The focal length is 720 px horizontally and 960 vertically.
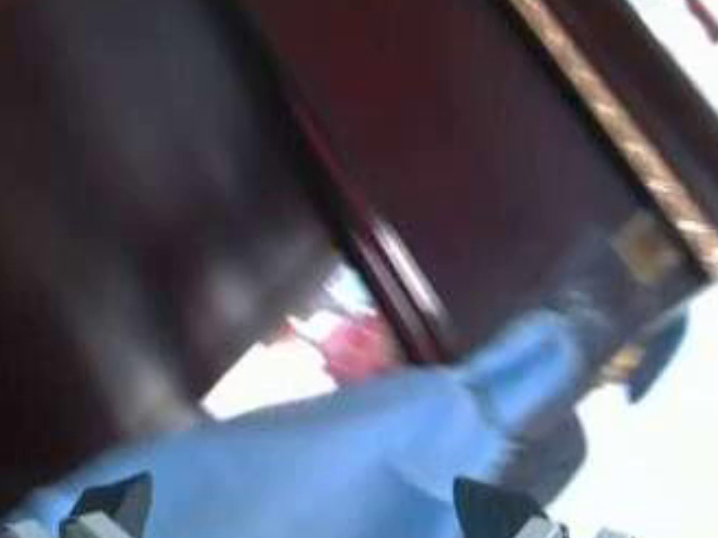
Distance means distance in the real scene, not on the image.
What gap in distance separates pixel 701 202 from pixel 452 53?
152 millimetres

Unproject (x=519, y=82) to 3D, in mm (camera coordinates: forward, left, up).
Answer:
(441, -94, 85)

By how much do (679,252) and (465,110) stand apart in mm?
131

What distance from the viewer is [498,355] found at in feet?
1.310

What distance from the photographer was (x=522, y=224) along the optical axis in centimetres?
42.5

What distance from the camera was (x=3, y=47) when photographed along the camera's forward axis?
1.599 ft

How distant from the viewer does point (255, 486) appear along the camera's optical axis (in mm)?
375

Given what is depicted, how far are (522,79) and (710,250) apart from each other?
124mm

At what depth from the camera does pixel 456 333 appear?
419 millimetres

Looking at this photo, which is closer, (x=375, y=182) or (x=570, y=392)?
(x=570, y=392)

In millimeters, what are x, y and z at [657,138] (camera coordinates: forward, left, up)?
(412, -161, 54)

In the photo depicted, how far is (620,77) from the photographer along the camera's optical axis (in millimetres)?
419

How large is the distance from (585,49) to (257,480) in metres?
0.260

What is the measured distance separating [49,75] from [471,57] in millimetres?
297

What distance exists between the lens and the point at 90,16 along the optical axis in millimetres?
500

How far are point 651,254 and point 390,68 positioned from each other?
6.69 inches

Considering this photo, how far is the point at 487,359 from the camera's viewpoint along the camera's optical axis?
0.400 meters

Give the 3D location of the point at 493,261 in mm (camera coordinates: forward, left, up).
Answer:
(423, -76, 4)

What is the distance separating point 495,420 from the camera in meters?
0.396
